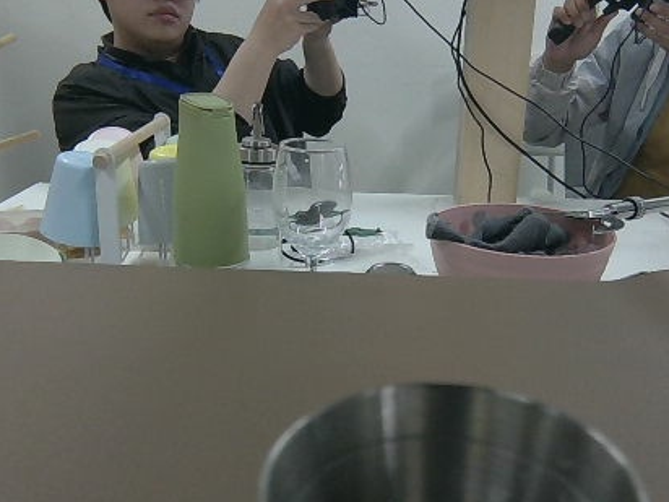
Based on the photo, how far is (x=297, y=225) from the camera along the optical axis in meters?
0.700

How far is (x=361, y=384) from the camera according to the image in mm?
457

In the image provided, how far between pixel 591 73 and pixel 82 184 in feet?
3.747

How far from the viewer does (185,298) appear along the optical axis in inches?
22.83

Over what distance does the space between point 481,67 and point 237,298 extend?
0.723 m

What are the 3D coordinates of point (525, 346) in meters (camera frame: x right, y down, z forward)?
(0.130, 0.065, 0.509)

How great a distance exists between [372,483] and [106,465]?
0.212 metres

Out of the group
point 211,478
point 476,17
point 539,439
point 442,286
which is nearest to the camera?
point 539,439

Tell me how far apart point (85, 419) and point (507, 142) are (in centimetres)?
90.7

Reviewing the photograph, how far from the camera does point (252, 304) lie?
57.2 cm

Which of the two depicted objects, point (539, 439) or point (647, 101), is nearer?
point (539, 439)

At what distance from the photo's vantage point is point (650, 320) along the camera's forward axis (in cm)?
55.4

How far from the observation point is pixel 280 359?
0.486m

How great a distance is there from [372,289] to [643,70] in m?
1.093

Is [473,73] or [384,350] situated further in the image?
[473,73]

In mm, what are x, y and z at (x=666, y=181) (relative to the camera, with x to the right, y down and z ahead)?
(662, -139, 1489)

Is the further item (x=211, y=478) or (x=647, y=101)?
(x=647, y=101)

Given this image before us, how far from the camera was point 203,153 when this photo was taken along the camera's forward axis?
0.668 meters

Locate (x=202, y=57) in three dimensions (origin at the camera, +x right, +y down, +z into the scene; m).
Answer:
(-0.248, -0.362, 1.440)

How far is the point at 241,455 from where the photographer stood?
0.385 m

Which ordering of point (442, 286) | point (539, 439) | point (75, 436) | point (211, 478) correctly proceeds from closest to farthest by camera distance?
point (539, 439)
point (211, 478)
point (75, 436)
point (442, 286)

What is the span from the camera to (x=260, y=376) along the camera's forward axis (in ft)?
1.524

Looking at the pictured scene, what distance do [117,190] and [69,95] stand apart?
0.655 meters
